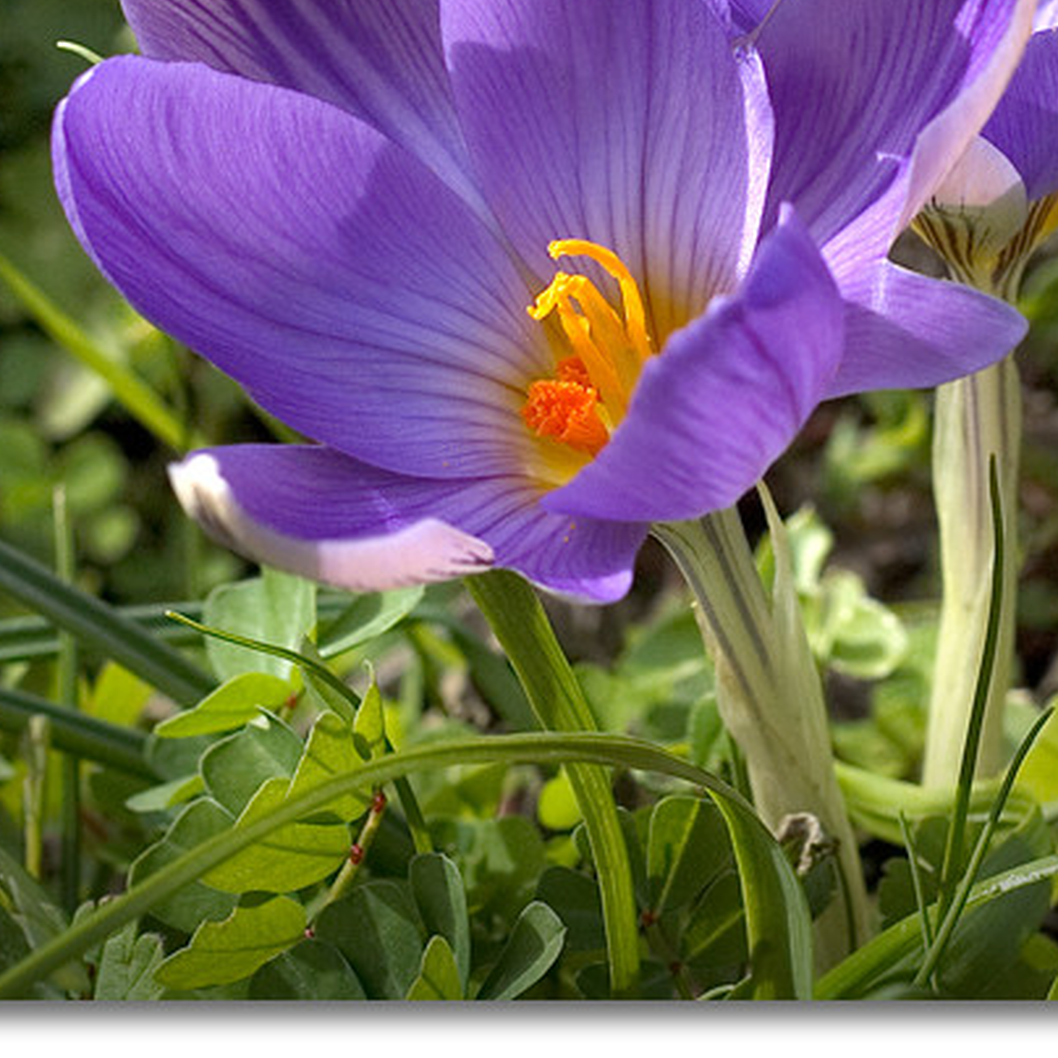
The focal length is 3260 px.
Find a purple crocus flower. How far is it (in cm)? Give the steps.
Location: (511, 176)
Endpoints: (56, 137), (1022, 326)
Size in the image = √((1022 − 56)² + (326 − 137)²) = 984 px
Actual size ≈ 5.9 cm
Depth = focal length × actual size / size in the image = 3260 × 5.9 / 984 = 19.5 cm
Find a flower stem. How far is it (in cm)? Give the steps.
Location: (773, 711)
Endpoints: (705, 517), (852, 946)
Size in the image = √((852 − 705)² + (946 − 517)²) = 453 px
Actual size ≈ 2.8 cm
Depth = focal length × actual size / size in the image = 3260 × 2.8 / 453 = 20.2 cm
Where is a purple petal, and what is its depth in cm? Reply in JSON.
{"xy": [595, 40], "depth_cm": 19.9}
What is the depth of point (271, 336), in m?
0.195
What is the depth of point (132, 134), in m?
0.189
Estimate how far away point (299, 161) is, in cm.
19.5
